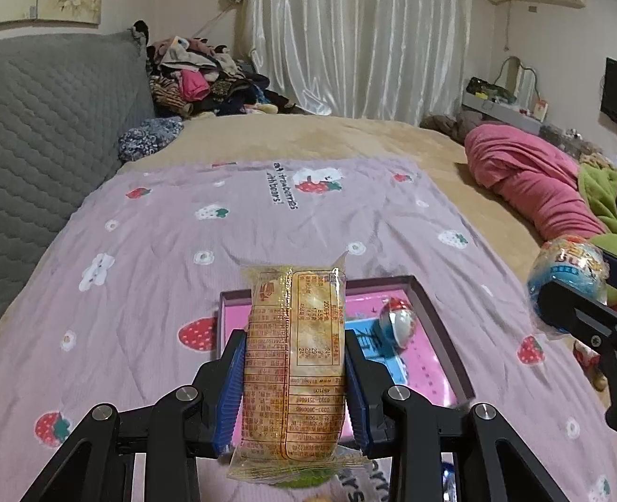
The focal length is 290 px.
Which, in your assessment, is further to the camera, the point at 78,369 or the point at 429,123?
the point at 429,123

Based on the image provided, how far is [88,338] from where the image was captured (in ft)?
1.057

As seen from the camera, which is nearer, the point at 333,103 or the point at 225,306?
the point at 225,306

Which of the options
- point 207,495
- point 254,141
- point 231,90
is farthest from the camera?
point 231,90

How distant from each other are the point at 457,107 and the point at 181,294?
3235 mm

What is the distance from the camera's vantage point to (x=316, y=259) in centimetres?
49.2

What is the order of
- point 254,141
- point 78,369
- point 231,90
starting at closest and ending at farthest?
point 78,369 < point 254,141 < point 231,90

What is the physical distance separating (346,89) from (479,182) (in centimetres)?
182.4

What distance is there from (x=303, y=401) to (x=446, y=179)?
954 mm

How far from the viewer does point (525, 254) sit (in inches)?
22.82

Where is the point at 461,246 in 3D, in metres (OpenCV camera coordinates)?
(0.329, -0.013, 0.566)

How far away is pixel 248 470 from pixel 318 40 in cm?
255.8

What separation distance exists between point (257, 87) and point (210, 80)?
352 mm

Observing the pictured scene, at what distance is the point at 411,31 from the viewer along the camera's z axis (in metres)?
1.994

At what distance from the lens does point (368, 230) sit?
1.867 feet

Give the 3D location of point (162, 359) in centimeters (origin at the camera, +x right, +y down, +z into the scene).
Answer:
(-19.1, 14.1, 32.8)

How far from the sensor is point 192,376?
319 mm

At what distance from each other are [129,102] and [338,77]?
69.04 inches

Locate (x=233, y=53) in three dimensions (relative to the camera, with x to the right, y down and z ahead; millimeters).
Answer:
(-599, -1657, 1965)

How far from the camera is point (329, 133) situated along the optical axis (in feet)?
3.819

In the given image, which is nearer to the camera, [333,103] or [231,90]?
[231,90]

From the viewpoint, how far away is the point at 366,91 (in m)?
2.296

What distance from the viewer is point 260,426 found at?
0.292 ft
